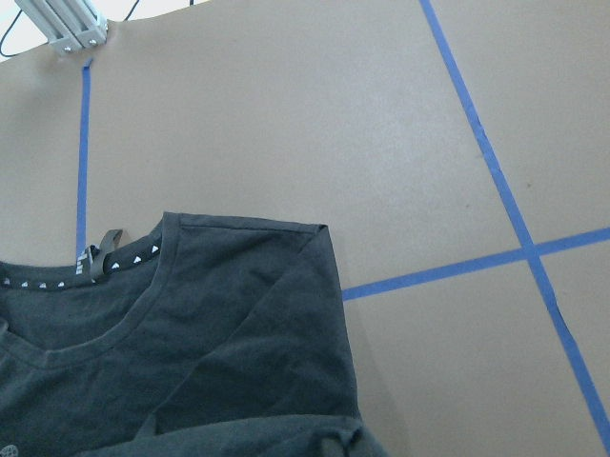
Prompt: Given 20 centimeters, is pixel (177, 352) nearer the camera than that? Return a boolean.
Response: False

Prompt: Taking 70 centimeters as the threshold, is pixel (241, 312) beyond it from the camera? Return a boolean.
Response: False

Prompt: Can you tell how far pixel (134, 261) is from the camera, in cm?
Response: Around 40 centimeters.

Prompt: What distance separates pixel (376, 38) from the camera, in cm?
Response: Somewhere near 47 centimeters.

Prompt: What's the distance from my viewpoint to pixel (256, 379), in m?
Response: Roughly 0.35 meters.

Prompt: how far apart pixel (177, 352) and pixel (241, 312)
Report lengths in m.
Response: My estimate is 0.06 meters.

